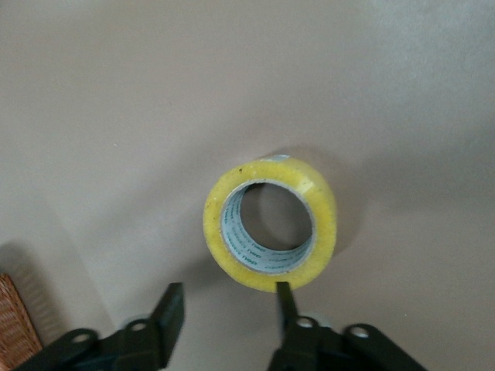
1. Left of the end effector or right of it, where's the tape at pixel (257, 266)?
right
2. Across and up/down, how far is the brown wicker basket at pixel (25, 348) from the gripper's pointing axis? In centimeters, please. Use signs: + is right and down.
-27.1, 16.9
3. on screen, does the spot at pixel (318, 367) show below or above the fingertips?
below
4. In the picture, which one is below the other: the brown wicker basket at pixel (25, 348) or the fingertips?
the brown wicker basket at pixel (25, 348)
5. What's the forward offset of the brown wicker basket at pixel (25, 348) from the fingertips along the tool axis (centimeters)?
19.7
